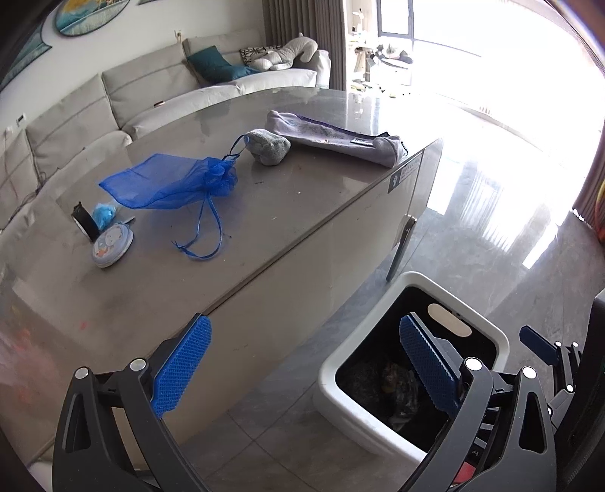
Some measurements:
**Where along the depth axis is the table at (265, 212), counting from the camera? Roughly is fine. Tell me briefly.**
Around 8 inches.

**In this picture, how far from the camera is the light blue scrap at (105, 214)? Roughly is fine. Answer in a sentence.**
That's 9 inches.

**Quick one: depth of the bin at (340, 360)? Roughly is fine. Tell me briefly.**
About 9 inches.

**Any idea how far the light blue scrap at (105, 214) is from the small round tin at (112, 244)? Roughly is fine. Tell me briefly.**
Straight line: 3 inches.

**how about the spot at (407, 428), is it farther than 8 inches from the camera
(Y/N)**
Y

**What depth does the camera see the small round tin at (112, 244) at? Roughly is fine. Tell me briefly.**
Roughly 7 inches.

**So how far away from us is the grey wad at (269, 146) in this picture? Roughly is fine. Tell me briefly.**
Close to 10 inches.

**Find the distance between the table at (265, 212) and the bin at (340, 360). Roughly is fine. Answer in a sentence.**
That's roughly 7 inches.

